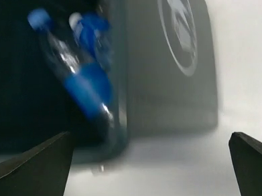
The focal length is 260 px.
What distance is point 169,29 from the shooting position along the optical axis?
0.280 meters

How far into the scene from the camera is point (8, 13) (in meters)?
0.398

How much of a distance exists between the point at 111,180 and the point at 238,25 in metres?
0.411

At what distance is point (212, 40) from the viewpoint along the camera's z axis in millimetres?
478

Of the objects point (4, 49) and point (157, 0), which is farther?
point (4, 49)

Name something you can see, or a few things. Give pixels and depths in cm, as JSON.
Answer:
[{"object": "bin", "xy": [168, 61], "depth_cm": 26.3}]

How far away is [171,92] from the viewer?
0.265m

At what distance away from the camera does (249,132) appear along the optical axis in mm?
434

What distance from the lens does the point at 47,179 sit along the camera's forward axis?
0.383 ft

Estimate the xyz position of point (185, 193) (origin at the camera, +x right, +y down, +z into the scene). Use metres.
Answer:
(0.103, 0.178, 0.483)

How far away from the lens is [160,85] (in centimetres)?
24.0

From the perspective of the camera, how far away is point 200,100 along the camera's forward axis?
0.359 m

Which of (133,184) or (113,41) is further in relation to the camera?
(133,184)

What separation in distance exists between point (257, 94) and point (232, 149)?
334 mm

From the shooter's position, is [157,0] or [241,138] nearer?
[241,138]

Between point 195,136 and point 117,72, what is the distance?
1.145 ft

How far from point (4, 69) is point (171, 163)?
329 millimetres

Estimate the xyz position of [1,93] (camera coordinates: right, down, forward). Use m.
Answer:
(-0.177, -0.005, 0.378)
